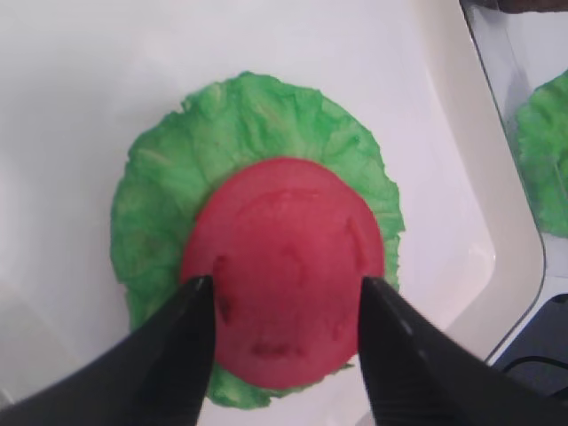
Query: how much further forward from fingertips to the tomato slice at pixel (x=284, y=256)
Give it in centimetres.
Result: 1.3
